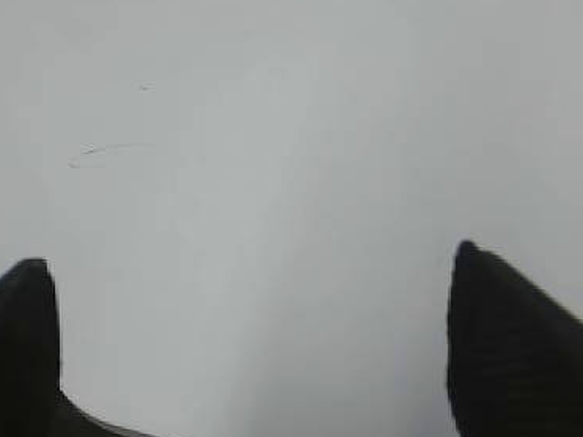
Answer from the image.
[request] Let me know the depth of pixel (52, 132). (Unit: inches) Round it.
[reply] Around 15 in.
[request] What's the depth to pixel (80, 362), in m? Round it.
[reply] Around 0.32 m.
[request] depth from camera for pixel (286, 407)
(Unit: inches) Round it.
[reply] Around 12 in.
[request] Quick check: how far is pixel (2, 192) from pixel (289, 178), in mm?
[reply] Around 134 mm.
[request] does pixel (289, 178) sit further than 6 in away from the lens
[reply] Yes.
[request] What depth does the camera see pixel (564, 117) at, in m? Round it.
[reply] Around 0.38 m.
